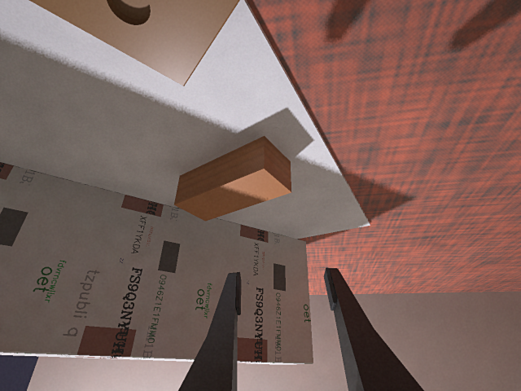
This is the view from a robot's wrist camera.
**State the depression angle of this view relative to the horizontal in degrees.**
Approx. 31°

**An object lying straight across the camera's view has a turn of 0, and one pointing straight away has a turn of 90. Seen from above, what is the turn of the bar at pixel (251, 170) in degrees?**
Approx. 36°

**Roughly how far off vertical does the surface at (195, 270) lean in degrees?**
Approx. 0°

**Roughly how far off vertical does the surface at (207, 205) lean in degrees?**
Approx. 90°

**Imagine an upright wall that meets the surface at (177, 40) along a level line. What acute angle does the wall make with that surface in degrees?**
Approx. 90°

